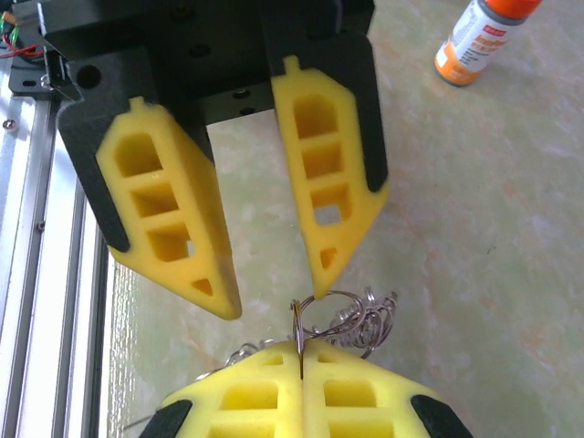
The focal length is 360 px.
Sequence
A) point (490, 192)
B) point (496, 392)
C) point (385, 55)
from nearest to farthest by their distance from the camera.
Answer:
point (496, 392), point (490, 192), point (385, 55)

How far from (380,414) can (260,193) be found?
26.9 centimetres

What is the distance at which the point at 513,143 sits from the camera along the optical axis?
0.383 meters

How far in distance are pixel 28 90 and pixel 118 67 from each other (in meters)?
0.304

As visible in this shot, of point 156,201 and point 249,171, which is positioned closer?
point 156,201

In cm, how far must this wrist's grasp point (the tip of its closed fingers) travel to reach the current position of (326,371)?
2.1

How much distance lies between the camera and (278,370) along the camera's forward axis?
0.246 feet

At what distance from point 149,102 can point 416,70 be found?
1.257 feet

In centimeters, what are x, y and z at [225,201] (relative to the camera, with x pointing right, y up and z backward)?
(-6.0, 1.6, -31.1)

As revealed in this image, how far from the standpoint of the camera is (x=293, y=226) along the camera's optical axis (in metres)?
0.312

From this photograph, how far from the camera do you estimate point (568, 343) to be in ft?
1.025

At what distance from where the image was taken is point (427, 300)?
0.307 meters

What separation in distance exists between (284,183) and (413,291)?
14.9 cm

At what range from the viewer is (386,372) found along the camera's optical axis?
2.89 inches

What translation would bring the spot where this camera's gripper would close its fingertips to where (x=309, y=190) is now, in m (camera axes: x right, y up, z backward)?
(0.002, 0.044, 0.000)

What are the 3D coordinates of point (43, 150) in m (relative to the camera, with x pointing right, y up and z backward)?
(-0.217, 0.060, -0.304)

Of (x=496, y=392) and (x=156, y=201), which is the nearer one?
(x=156, y=201)

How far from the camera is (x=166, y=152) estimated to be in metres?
0.089

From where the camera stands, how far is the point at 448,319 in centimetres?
30.4

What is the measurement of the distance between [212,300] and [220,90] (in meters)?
0.072

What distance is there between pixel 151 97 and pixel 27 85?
32.3 cm

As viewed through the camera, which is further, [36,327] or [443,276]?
[443,276]

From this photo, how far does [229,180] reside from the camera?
1.045 ft

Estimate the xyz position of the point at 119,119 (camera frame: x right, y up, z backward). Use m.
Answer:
(-0.043, 0.024, -0.087)

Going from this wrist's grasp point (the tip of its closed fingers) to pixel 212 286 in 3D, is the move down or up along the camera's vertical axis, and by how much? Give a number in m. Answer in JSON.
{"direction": "up", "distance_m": 0.018}

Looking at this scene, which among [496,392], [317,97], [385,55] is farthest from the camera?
[385,55]

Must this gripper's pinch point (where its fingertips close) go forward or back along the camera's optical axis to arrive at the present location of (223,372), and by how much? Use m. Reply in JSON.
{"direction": "back", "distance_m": 0.018}
